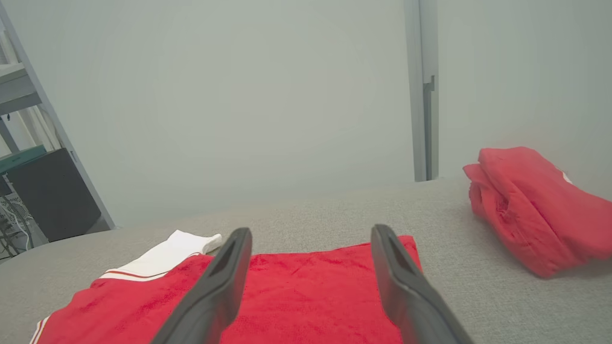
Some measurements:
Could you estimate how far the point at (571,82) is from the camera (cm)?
Looks like 69.8 cm.

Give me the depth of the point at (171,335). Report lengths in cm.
The depth is 6.1 cm.

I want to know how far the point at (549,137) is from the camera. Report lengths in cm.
The depth is 74.6 cm.

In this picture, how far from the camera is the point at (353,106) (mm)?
The camera is 766 mm from the point at (353,106).

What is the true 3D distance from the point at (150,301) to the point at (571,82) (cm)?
~94.4 cm

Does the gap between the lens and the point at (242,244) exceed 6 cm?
yes

